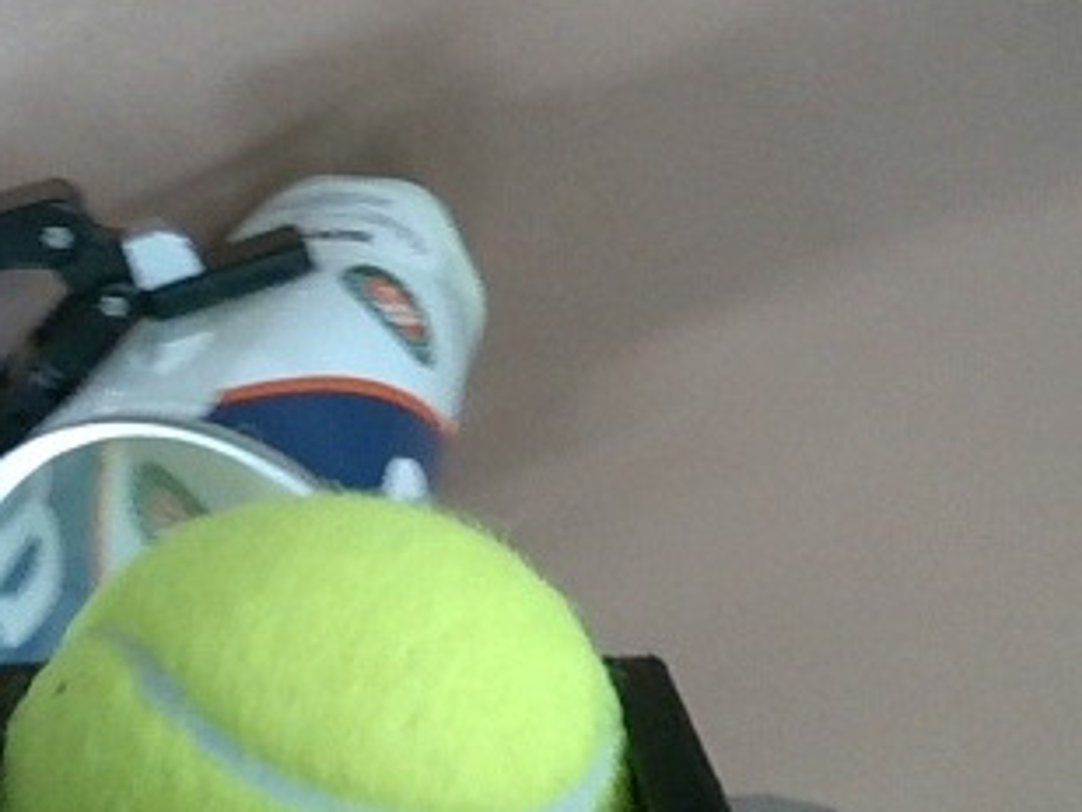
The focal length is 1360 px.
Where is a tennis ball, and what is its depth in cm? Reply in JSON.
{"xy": [313, 792], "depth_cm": 11.6}
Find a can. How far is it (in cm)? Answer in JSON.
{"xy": [306, 386], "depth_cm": 24.2}
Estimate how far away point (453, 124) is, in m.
0.399
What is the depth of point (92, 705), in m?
0.124
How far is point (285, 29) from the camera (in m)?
0.396
